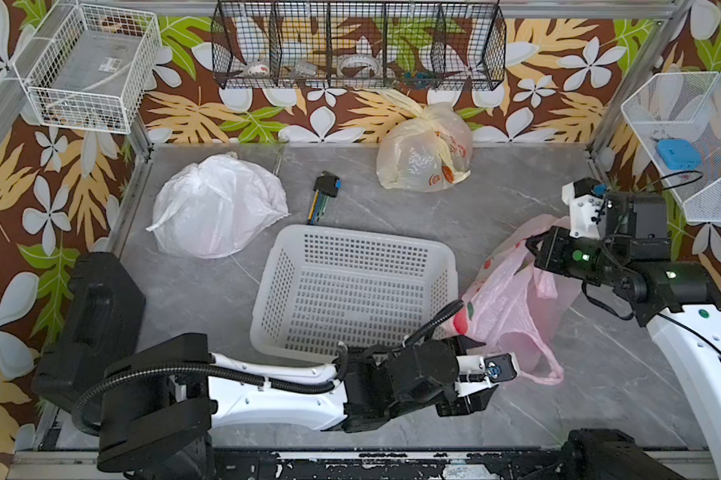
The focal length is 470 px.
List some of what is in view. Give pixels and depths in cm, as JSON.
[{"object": "yellow orange-print plastic bag", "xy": [429, 151], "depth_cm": 106.8}, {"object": "aluminium frame post", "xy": [648, 66], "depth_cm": 104.8}, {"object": "small black connector with wires", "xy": [326, 187], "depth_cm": 112.4}, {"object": "blue object in basket", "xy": [678, 153], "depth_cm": 84.7}, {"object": "black base rail", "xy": [538, 476], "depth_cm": 74.8}, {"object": "white plastic bag", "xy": [241, 202], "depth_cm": 96.6}]
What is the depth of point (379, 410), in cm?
59.0
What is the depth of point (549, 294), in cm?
71.9
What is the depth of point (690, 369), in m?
0.47
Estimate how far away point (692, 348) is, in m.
0.47
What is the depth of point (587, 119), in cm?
120.7
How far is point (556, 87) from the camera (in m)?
1.13
